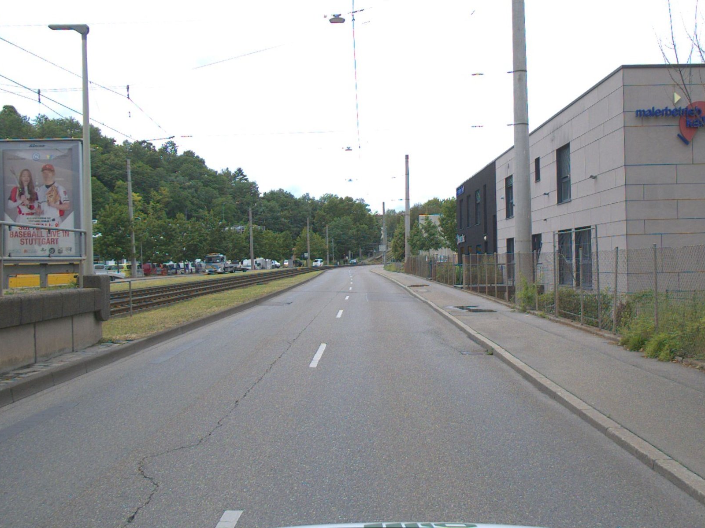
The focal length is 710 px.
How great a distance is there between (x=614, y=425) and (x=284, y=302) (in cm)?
2009

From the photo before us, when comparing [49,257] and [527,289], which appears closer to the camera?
[49,257]

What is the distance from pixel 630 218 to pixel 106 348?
1772 cm

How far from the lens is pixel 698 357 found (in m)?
9.74

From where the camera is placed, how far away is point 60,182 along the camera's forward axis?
12.1 metres

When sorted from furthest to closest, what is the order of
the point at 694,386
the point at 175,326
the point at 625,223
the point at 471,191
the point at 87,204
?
the point at 471,191 → the point at 625,223 → the point at 175,326 → the point at 87,204 → the point at 694,386

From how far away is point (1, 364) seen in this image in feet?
28.6

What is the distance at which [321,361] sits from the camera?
1122 centimetres

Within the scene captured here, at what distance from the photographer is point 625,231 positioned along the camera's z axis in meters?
23.3

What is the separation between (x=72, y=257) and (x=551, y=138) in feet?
80.5

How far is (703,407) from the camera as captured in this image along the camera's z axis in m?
6.94

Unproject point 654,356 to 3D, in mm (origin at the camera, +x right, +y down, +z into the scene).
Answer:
(4548, 1322, 10532)

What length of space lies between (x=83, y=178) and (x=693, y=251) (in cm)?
1920

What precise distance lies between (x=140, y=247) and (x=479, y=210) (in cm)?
4365

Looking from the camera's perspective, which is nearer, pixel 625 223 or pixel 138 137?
pixel 625 223

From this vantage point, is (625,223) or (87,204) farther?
(625,223)

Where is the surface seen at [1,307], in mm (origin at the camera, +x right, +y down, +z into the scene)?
(-4105, 488, 8531)

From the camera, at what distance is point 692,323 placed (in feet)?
33.7

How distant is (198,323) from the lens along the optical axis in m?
16.1

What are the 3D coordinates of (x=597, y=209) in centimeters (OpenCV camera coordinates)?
(908, -193, 2601)

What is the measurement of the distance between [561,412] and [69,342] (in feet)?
23.6

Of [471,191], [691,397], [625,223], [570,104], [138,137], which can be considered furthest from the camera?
[471,191]

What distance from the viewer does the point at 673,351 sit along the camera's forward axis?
10270 mm
